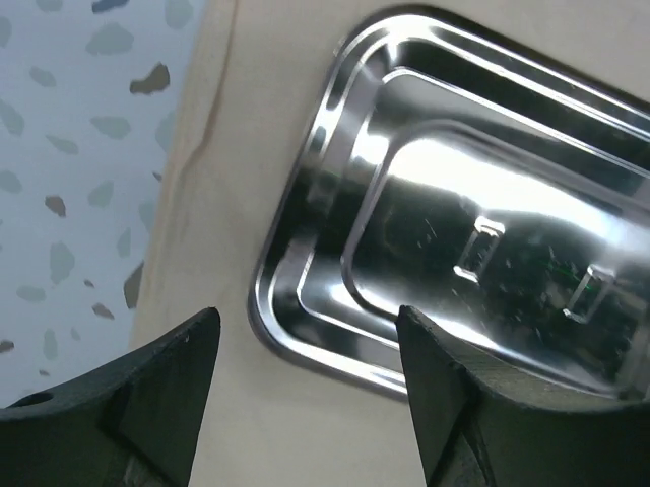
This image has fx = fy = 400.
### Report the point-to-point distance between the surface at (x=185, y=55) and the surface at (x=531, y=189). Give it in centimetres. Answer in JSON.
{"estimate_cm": 16.3}

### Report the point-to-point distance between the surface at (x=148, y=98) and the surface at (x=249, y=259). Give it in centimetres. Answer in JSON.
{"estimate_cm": 8.4}

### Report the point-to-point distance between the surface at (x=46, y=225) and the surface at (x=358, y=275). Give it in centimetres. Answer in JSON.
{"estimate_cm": 15.2}

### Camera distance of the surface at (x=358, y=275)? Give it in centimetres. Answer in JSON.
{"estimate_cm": 18.8}

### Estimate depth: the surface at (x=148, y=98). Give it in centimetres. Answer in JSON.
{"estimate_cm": 17.3}

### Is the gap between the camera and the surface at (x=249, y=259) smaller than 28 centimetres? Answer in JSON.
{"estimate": true}

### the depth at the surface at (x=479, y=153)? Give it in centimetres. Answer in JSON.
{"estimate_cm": 17.3}

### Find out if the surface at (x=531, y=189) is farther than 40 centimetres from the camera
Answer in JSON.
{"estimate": false}

